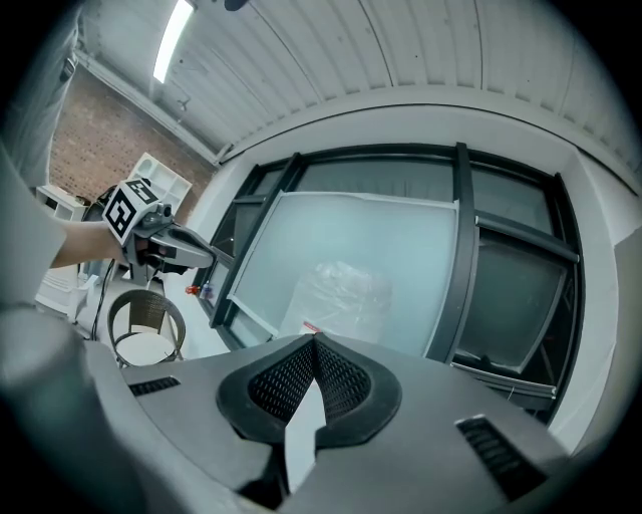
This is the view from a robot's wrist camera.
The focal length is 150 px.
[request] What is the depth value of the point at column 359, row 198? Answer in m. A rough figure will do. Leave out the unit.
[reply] 1.08
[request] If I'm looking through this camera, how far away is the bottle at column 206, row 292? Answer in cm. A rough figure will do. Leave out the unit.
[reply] 168
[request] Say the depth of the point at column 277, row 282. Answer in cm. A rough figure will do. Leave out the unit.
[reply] 117
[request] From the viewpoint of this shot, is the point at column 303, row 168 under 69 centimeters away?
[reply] No.
